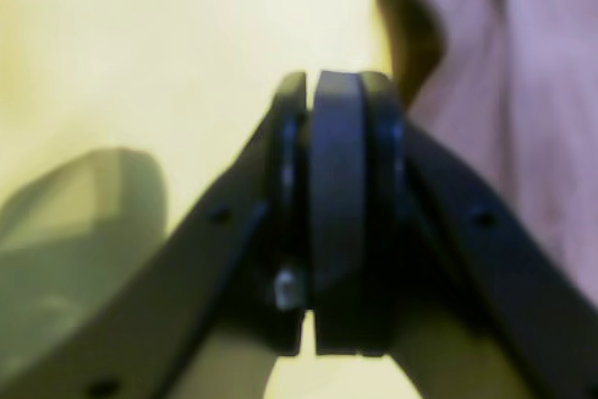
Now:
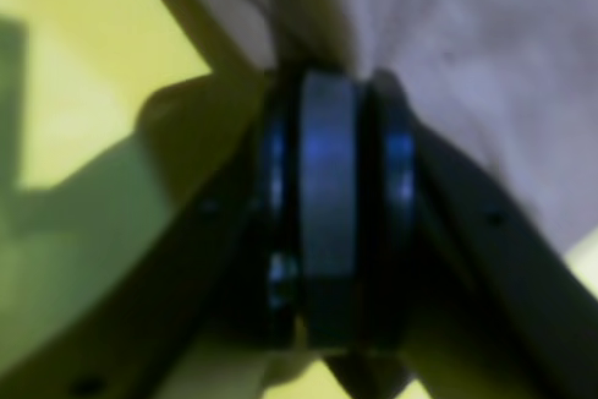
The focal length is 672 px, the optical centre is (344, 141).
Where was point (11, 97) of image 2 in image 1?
hidden
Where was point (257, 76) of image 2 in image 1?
hidden
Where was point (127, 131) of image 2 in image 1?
hidden
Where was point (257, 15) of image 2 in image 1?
hidden
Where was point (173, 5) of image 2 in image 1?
hidden
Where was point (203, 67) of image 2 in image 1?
hidden
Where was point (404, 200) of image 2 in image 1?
on the gripper
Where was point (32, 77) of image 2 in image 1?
hidden
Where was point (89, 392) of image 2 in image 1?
on the gripper
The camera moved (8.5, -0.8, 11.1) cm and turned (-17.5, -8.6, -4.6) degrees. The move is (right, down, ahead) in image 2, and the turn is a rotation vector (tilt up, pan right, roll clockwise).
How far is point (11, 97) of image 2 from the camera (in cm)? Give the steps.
Match in image 1: hidden, so can't triangulate
Estimated depth ≈ 10.8 cm
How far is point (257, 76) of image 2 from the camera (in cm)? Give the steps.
Match in image 1: hidden, so can't triangulate
Estimated depth ≈ 12.6 cm
